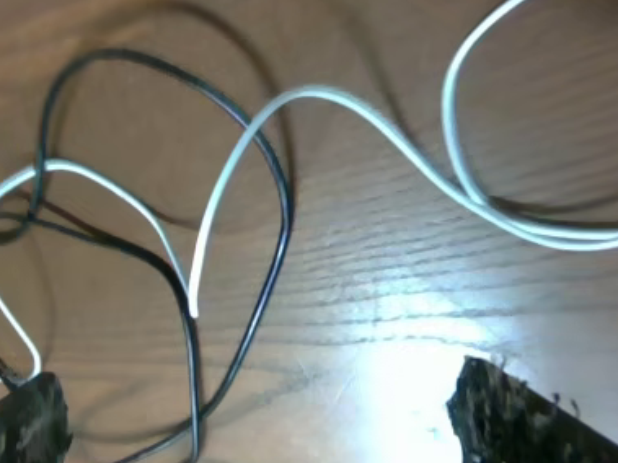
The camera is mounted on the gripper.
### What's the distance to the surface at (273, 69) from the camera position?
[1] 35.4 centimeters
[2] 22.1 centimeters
[2] 22.1 centimeters

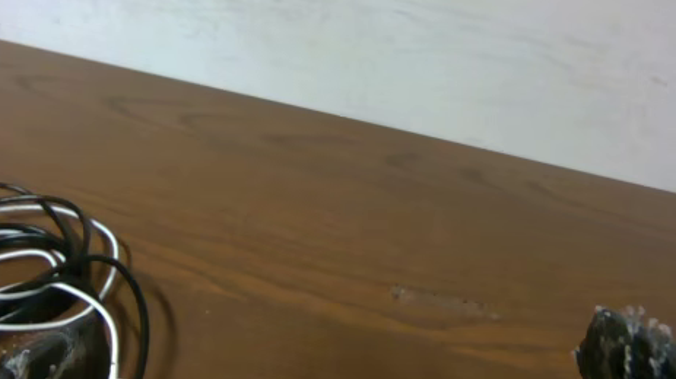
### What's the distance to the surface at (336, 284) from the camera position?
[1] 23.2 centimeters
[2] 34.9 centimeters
[2] 34.9 centimeters

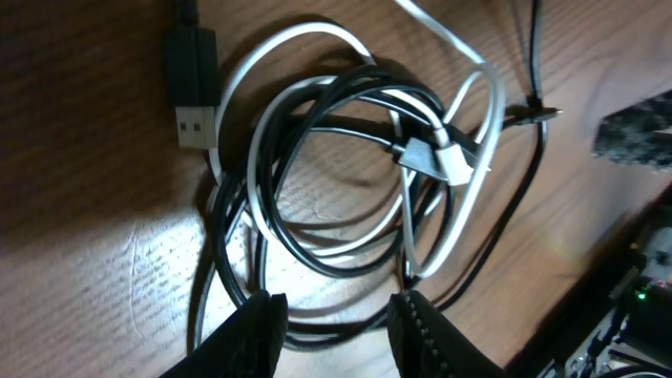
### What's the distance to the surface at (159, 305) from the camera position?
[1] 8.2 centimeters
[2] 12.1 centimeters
[2] 12.1 centimeters

